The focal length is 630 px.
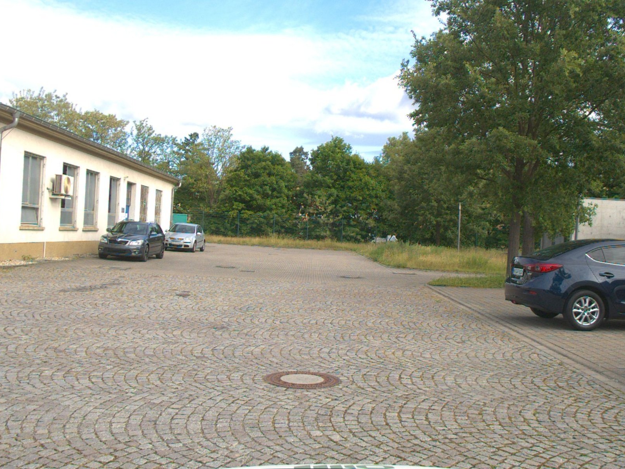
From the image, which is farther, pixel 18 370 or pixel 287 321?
pixel 287 321

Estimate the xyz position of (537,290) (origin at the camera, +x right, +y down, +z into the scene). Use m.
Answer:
(3.76, 0.89, 10.53)

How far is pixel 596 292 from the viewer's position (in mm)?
10199

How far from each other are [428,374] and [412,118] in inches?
549

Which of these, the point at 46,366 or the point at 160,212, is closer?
the point at 46,366

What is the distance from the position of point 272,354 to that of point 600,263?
5883 mm

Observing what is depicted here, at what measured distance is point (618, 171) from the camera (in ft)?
54.9

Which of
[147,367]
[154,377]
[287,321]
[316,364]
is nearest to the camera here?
[154,377]

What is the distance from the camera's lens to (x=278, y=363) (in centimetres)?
710

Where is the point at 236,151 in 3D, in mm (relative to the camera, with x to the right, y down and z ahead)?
(-8170, -8565, 68168)

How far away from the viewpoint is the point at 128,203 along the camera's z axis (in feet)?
104

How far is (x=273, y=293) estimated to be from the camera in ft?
46.6

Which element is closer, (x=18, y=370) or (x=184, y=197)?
(x=18, y=370)

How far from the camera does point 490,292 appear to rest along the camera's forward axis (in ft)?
53.3

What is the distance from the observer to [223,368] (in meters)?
6.78

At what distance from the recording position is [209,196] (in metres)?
69.9

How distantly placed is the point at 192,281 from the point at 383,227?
5153 centimetres

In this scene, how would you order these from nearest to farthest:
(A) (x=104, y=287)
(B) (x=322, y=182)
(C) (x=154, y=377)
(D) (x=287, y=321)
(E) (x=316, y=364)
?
(C) (x=154, y=377), (E) (x=316, y=364), (D) (x=287, y=321), (A) (x=104, y=287), (B) (x=322, y=182)

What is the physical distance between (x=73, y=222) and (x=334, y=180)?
4658cm

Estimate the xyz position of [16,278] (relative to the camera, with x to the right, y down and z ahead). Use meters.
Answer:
(-6.91, 0.98, 14.70)

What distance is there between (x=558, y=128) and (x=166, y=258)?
53.5ft

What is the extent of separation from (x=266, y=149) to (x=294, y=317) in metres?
61.6

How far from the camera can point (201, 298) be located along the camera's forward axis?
12.7 m
